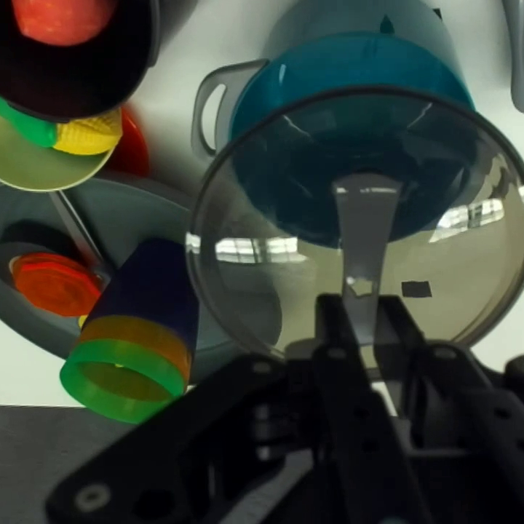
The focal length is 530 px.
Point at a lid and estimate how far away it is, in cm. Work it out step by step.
Location: (376, 177)
Edge pixels: (354, 88), (366, 298)
Apparent size = sqrt((366 - 354)**2 + (298 - 88)**2) = 210 px
Actual size ~ 6.2 cm
Distance from the camera = focal length * actual size / apparent size = 530 * 6.2 / 210 = 15.6 cm
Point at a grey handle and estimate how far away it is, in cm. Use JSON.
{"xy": [234, 75], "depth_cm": 22.5}
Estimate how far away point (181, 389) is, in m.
0.327
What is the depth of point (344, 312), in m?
0.153
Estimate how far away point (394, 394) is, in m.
0.145
